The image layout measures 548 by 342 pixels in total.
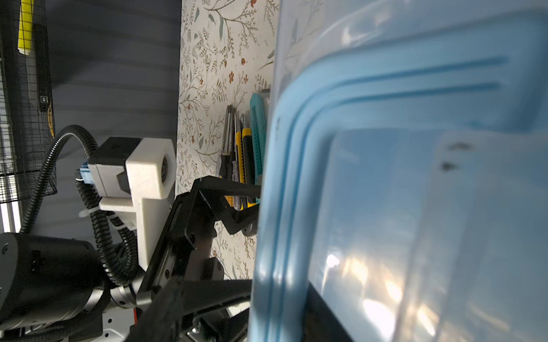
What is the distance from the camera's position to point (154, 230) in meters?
0.175

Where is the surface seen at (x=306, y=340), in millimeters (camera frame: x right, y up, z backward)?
(10, -51, -83)

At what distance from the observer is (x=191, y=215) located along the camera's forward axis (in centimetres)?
19.8

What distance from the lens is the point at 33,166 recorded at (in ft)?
1.528

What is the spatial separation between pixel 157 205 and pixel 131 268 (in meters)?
0.058

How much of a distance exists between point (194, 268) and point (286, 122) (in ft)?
0.554

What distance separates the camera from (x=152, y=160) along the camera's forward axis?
0.463 feet

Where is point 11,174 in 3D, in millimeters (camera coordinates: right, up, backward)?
(-574, -9, -439)

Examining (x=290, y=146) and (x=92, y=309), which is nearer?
(x=290, y=146)

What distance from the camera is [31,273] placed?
0.140 meters

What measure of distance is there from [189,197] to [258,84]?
0.583ft

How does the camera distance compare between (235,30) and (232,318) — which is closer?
(232,318)

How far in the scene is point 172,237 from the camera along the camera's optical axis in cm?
18.3

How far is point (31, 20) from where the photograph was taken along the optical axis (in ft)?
1.027

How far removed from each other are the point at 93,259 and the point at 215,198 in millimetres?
111

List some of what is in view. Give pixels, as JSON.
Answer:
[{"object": "handle", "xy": [388, 84]}]

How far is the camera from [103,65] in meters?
0.502

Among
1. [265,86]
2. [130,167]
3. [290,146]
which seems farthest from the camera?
[265,86]
